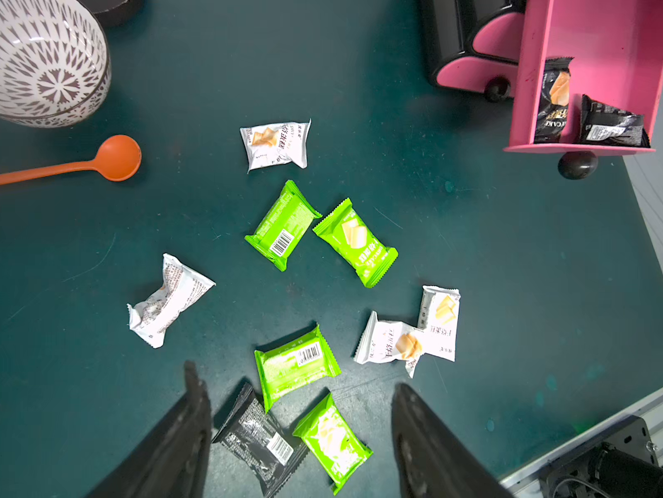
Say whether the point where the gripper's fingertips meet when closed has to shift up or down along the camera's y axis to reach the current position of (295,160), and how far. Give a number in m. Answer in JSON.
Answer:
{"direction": "up", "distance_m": 0.140}

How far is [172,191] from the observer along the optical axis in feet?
0.88

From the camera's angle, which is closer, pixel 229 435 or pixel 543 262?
pixel 229 435

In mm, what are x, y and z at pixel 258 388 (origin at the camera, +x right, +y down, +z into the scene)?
(-75, 131, 278)

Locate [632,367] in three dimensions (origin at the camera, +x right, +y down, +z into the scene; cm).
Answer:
(43.6, 16.2, 46.4)

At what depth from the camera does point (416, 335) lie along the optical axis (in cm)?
31.5

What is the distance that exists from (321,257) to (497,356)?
10.22 inches

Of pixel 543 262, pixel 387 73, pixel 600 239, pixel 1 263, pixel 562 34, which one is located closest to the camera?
pixel 1 263

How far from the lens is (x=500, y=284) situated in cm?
40.0

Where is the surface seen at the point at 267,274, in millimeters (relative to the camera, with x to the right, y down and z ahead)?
(-69, 25, 293)

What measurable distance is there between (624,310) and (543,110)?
363 millimetres

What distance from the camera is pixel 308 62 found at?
340mm

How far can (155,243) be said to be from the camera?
10.13 inches

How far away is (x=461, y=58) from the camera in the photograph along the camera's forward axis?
35.6 cm

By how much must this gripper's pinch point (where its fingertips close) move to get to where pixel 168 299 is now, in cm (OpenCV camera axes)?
(-12.9, -0.8, 12.9)

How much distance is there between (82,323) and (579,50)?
0.56m

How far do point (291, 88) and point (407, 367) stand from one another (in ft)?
1.07

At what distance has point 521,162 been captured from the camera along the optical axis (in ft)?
1.46

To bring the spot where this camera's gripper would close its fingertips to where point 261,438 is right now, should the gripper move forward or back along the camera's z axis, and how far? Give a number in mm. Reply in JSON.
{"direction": "forward", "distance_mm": 159}

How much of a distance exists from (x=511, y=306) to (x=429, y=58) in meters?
0.33

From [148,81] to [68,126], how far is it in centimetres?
8.8

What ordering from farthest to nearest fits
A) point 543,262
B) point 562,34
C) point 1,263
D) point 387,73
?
point 543,262, point 387,73, point 562,34, point 1,263

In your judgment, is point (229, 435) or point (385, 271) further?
point (385, 271)

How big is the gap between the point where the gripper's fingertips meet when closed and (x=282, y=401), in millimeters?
215

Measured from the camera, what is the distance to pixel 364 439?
1.014 feet

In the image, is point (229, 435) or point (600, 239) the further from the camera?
point (600, 239)

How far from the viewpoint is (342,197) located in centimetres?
33.5
